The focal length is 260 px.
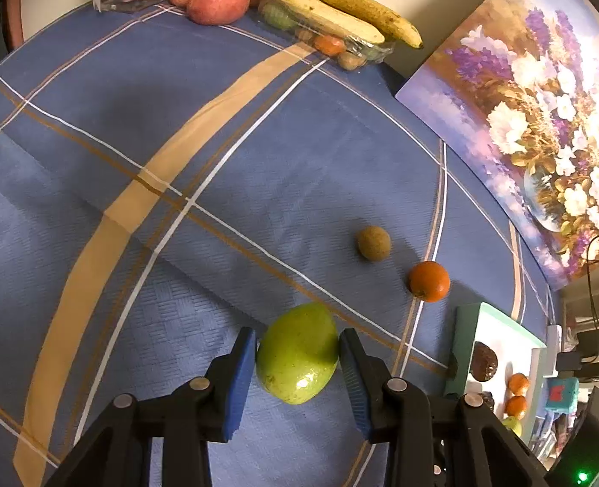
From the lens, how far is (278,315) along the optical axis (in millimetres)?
160

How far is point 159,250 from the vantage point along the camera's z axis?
0.470 feet

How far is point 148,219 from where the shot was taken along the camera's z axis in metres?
0.145

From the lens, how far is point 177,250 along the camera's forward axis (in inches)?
5.81

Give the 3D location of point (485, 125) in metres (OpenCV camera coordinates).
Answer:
(0.263, -0.173, 0.276)

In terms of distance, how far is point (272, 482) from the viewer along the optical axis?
0.120 m

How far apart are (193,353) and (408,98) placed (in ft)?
1.237

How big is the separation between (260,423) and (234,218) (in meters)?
0.133

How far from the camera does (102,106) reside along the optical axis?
5.93 inches

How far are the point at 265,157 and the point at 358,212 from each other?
85 millimetres

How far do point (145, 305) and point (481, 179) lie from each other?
45.4 cm

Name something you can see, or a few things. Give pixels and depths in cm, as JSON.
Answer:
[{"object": "green pear-shaped fruit", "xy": [296, 352], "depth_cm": 10.4}, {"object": "blue plaid tablecloth", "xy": [77, 263], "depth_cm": 11.8}]

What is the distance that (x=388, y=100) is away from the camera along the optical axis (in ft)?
0.967

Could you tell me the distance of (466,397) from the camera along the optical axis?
0.197 feet

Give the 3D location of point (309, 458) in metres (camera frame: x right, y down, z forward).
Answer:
(0.008, 0.146, 0.135)

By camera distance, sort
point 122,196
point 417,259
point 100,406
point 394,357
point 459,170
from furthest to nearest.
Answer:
1. point 459,170
2. point 417,259
3. point 394,357
4. point 122,196
5. point 100,406

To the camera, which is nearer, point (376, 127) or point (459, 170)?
point (376, 127)

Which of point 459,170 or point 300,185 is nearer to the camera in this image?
point 300,185
